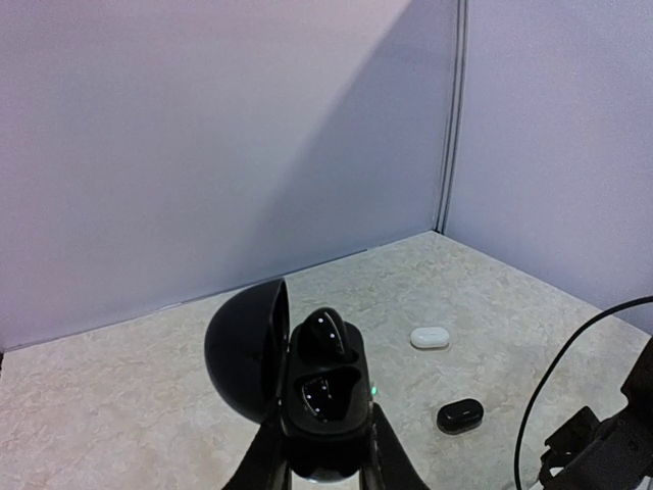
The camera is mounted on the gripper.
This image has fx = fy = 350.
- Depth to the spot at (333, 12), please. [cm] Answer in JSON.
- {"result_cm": 60.1}
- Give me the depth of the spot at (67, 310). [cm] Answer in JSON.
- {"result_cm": 49.9}
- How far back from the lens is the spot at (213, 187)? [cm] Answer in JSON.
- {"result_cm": 60.0}
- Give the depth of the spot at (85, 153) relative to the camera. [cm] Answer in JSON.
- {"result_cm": 44.4}
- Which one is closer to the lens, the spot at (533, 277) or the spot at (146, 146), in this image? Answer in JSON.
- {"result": "spot at (146, 146)"}
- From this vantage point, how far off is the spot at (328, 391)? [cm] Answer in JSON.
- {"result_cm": 7.4}
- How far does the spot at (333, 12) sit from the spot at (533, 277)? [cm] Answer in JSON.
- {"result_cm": 76.4}
